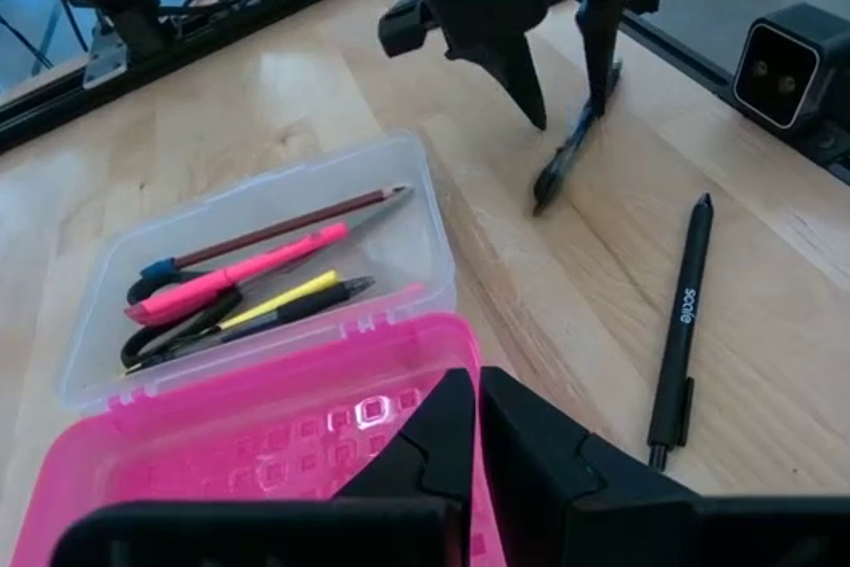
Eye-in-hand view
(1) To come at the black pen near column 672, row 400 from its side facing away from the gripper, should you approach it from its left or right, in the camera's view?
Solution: right
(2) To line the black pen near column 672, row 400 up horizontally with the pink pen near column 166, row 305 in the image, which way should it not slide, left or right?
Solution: right
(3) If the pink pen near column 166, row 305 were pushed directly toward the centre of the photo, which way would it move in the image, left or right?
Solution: right
